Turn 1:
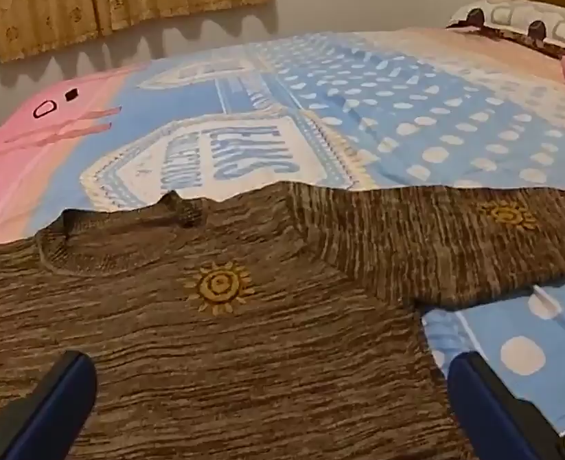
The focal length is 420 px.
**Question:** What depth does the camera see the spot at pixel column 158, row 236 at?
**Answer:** 36.5 cm from the camera.

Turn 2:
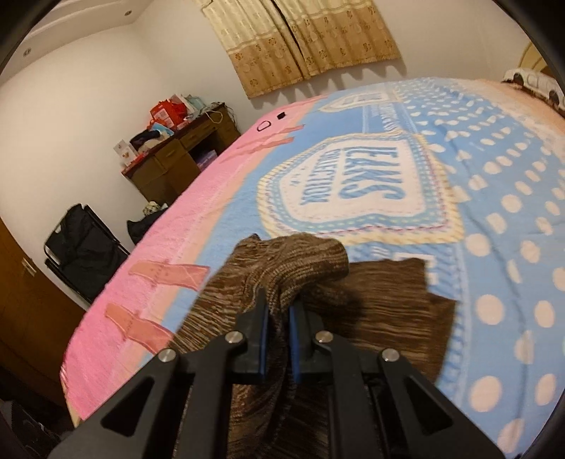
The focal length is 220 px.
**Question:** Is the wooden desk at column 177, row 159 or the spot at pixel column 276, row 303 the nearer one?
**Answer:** the spot at pixel column 276, row 303

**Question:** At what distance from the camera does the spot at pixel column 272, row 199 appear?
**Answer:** 37.1 cm.

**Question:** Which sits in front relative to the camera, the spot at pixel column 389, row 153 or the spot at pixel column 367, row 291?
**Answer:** Closer: the spot at pixel column 367, row 291

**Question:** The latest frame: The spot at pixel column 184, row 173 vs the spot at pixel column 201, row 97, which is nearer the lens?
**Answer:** The spot at pixel column 184, row 173 is nearer the lens.

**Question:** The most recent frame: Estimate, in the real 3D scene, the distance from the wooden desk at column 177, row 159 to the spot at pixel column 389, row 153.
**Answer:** They're about 166.6 cm apart.

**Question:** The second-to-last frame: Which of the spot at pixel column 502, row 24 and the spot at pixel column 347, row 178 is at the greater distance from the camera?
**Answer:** The spot at pixel column 502, row 24 is farther.

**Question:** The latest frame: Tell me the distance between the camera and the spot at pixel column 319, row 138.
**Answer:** 49.3 cm, roughly.

